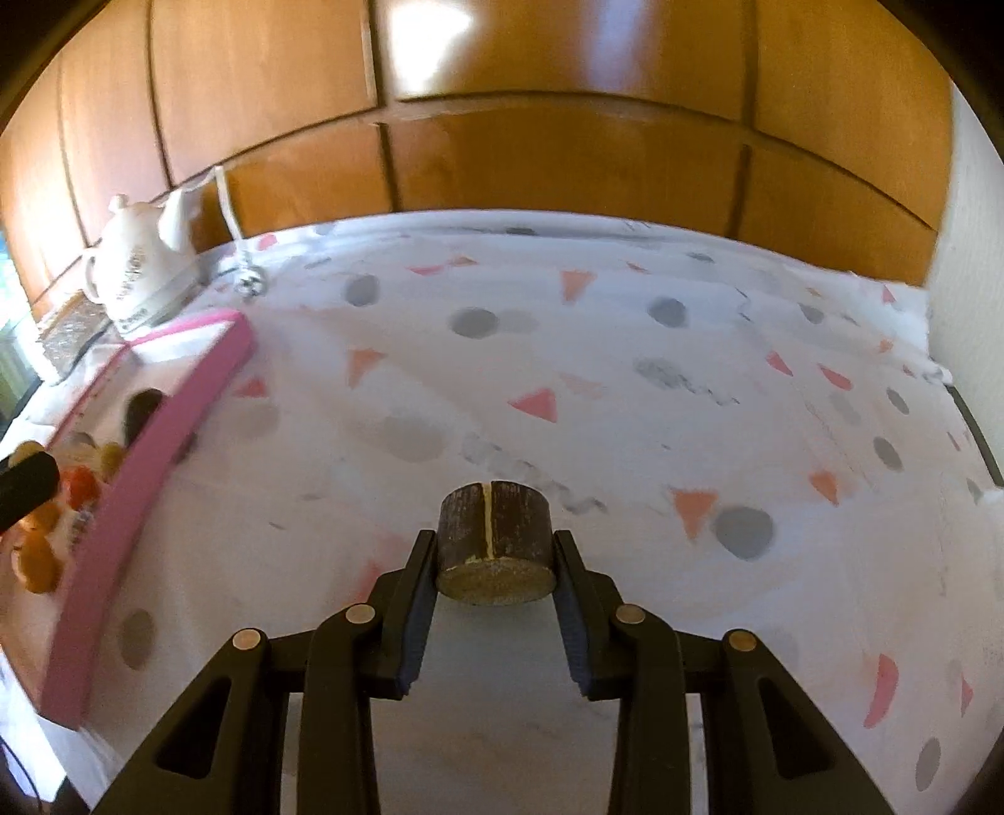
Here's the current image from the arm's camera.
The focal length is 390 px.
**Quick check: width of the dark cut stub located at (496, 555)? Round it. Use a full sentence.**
Width-wise, the dark cut stub located at (496, 555) comes in at 0.03 m.

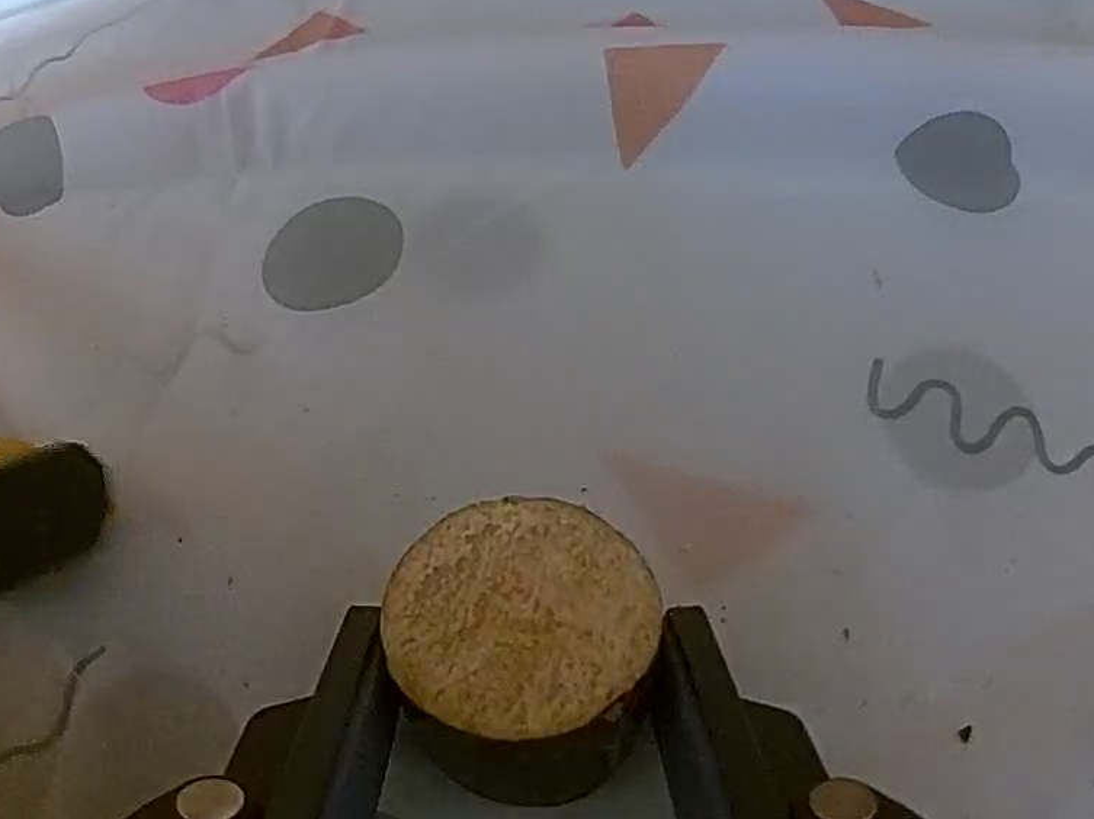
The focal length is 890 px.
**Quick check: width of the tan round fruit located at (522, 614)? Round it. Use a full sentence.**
Width-wise, the tan round fruit located at (522, 614) comes in at 0.03 m.

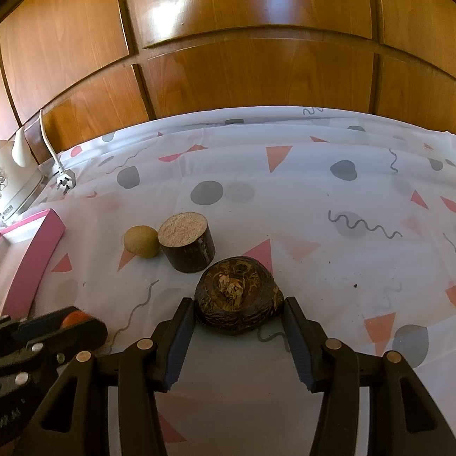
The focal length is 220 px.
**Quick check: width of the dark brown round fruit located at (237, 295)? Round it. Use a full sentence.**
Width-wise, the dark brown round fruit located at (237, 295) comes in at 0.05 m.

